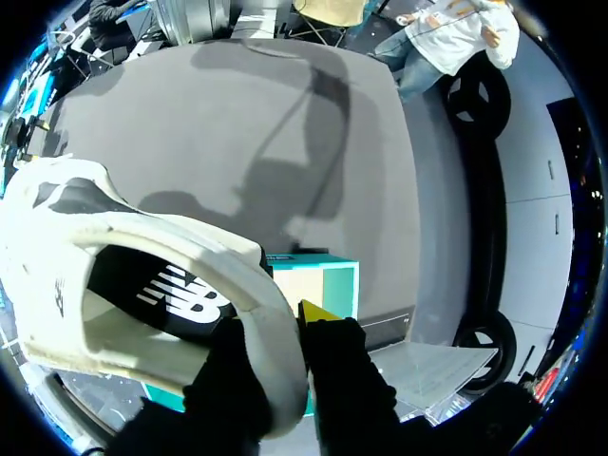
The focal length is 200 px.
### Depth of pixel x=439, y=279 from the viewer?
1.454 metres.

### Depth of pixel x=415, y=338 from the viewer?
1.393 metres.

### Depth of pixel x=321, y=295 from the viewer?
0.398 metres.

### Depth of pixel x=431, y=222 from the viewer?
1.444 metres.

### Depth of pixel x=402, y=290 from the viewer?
0.446 metres.

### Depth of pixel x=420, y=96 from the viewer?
1.526 metres.

